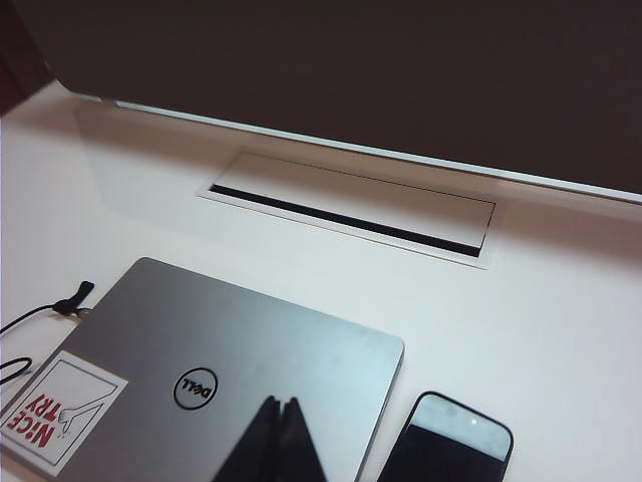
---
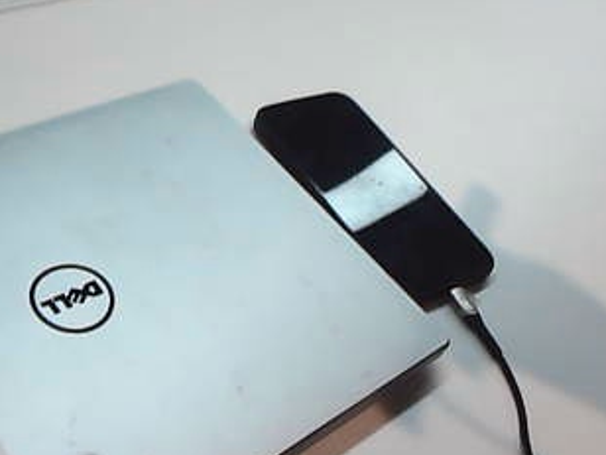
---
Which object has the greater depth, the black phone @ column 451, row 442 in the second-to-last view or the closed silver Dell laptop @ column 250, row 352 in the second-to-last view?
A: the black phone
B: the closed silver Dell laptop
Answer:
B
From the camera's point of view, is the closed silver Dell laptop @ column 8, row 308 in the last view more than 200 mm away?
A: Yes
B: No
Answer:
A
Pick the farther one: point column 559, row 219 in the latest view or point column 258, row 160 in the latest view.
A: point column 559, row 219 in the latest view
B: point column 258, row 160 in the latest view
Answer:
A
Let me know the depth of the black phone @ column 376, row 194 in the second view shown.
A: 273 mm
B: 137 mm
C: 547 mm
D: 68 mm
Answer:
C
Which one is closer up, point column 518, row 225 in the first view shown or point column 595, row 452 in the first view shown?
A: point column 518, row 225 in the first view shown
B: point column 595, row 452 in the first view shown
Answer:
B
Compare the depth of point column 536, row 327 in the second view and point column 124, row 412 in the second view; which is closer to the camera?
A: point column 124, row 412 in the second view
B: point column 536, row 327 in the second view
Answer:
A
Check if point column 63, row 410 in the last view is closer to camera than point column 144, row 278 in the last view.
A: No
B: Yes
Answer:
B
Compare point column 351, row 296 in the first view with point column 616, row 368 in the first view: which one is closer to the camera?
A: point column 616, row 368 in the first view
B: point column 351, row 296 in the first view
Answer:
A
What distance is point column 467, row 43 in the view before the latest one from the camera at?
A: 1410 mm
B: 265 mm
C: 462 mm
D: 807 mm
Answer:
C
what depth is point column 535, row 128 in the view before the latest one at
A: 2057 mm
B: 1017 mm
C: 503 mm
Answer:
C
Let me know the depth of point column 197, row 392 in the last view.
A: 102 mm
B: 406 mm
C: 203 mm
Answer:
B
